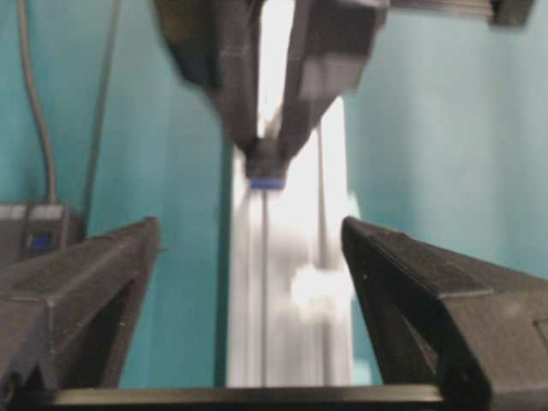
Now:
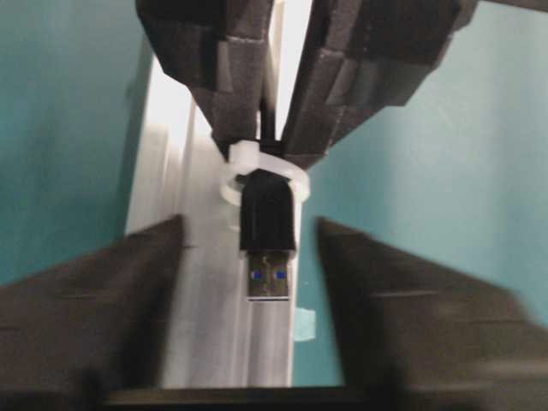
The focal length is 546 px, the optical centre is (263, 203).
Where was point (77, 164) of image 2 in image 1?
[186, 273]
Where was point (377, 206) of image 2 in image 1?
hidden
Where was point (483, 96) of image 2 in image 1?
[487, 184]
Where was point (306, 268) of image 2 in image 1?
[360, 336]
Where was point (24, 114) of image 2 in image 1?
hidden
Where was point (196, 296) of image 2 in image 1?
[283, 367]
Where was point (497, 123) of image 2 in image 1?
[500, 205]
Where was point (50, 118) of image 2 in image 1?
[162, 240]
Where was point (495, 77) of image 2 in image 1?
[496, 167]
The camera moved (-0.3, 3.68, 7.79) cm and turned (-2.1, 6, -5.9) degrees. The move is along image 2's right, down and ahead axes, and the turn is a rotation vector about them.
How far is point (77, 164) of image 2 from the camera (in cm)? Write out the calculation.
Match in image 1: (186, 273)
Lens distortion: small
Corrected for the turn = (186, 273) rotated by (2.1, -6, 5.9) degrees = (121, 243)
Disparity in y = 243 - 164 = 79 px
Pixels from centre = 243 - 203 = 40 px
Depth = (focal length * move down - pixels from centre * move ahead) / disparity = (546 * 3.68 - 40 * 7.79) / 79 = (2009.28 - 311.6) / 79 = 1697.68 / 79 = 21.5 cm
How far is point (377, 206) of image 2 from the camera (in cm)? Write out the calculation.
Match in image 1: hidden, so can't triangulate
Estimated depth: about 22.2 cm
